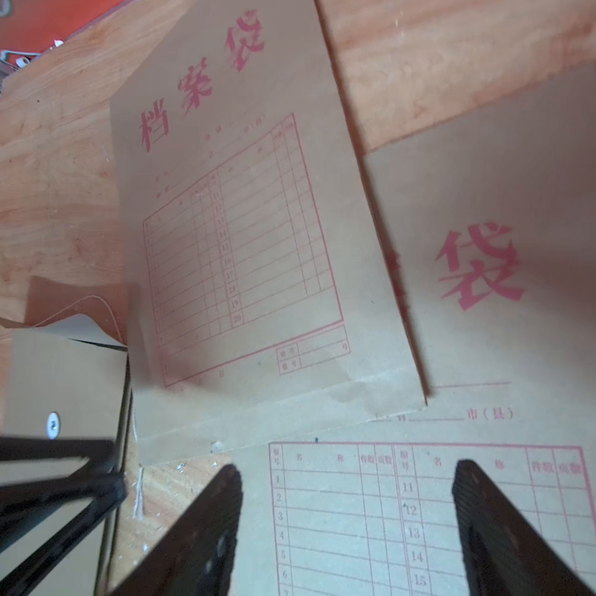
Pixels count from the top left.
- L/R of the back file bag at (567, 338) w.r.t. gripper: right
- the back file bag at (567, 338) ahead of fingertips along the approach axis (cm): 5.8
